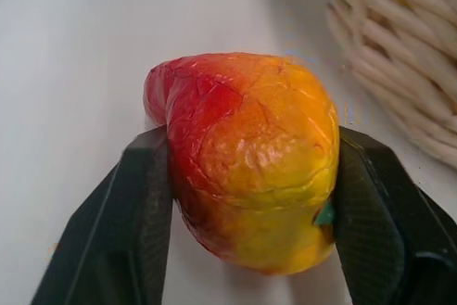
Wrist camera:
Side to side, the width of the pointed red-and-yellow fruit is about 36 mm.
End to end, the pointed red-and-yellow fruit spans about 51 mm.
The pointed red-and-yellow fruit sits 71 mm from the camera.
